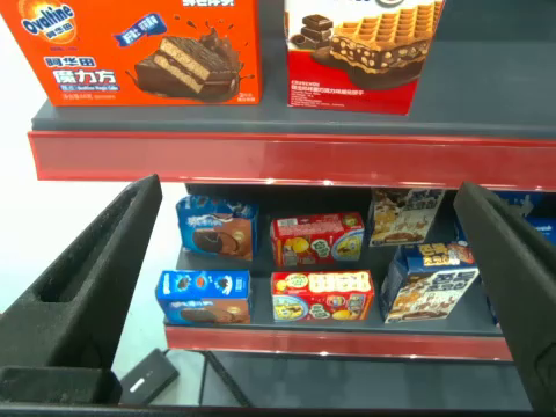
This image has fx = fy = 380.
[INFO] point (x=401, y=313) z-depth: 21.2 inches
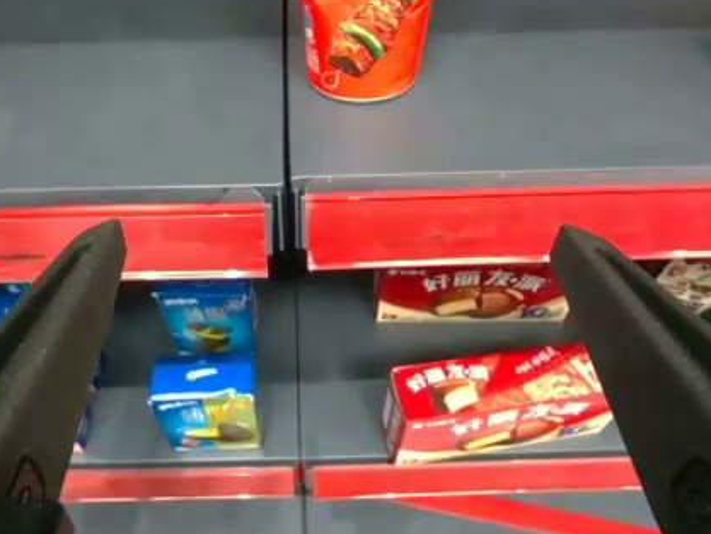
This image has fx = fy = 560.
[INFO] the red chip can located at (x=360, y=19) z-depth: 12.2 inches
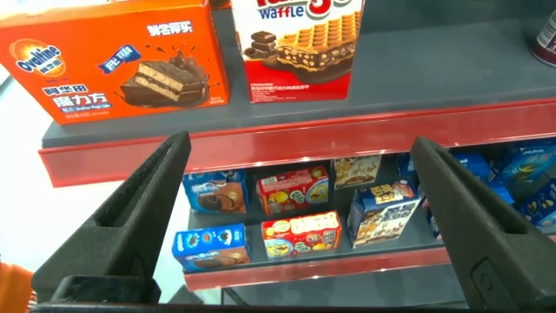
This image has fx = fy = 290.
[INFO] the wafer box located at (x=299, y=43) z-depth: 8.5 inches
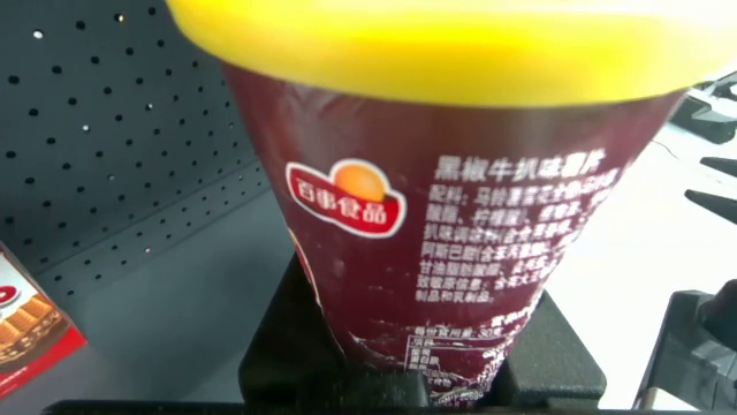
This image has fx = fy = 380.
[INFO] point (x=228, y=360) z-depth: 13.2 inches
